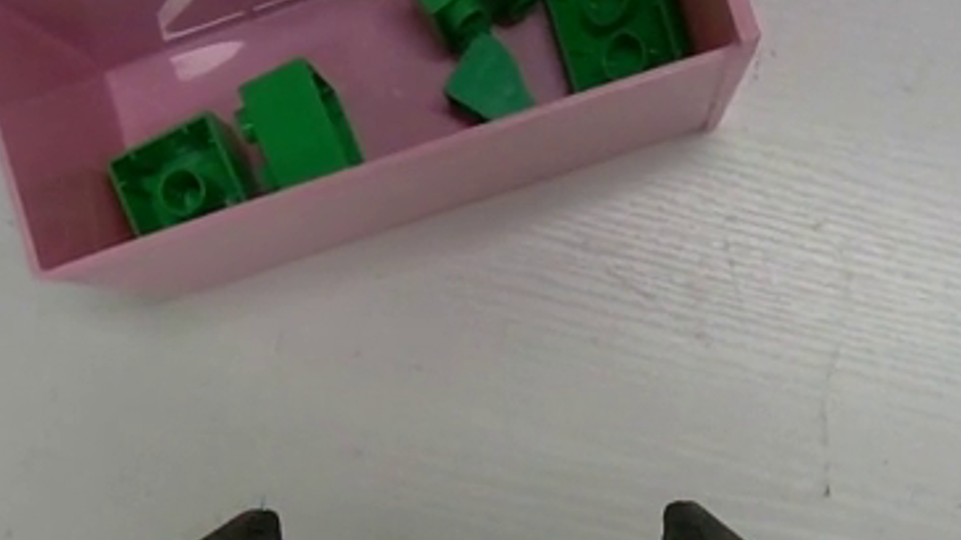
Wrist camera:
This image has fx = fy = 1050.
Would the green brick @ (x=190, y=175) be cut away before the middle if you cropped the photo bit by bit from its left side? yes
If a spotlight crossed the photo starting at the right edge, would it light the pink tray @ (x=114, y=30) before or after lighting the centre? after
